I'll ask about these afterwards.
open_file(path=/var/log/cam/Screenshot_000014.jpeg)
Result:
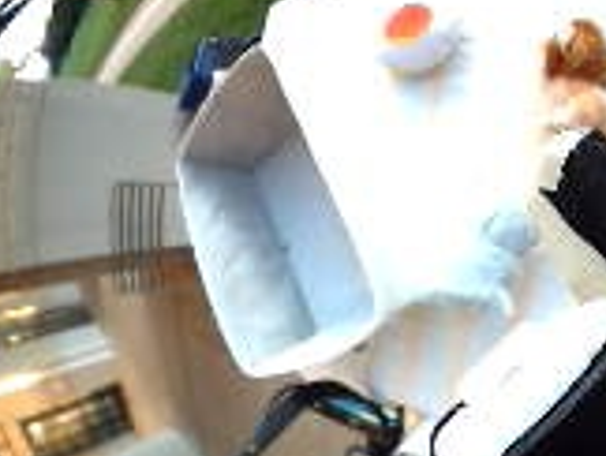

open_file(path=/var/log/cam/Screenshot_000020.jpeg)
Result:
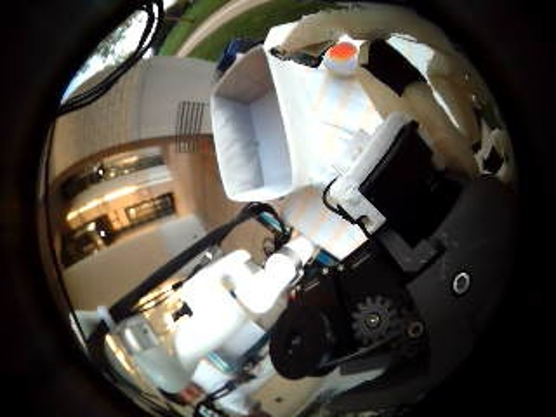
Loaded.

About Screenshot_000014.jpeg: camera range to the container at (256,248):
454 millimeters
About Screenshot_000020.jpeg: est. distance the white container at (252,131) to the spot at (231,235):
2399 millimeters
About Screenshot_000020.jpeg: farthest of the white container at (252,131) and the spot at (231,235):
the spot at (231,235)
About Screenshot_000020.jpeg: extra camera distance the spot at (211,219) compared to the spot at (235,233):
627 millimeters
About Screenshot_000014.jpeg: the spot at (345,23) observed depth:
425 millimeters
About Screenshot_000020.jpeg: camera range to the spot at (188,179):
3393 millimeters
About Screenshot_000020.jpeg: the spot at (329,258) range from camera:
468 millimeters
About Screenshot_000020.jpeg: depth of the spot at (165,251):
2706 millimeters
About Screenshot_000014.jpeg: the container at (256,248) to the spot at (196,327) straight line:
2257 millimeters
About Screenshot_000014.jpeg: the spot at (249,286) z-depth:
413 millimeters
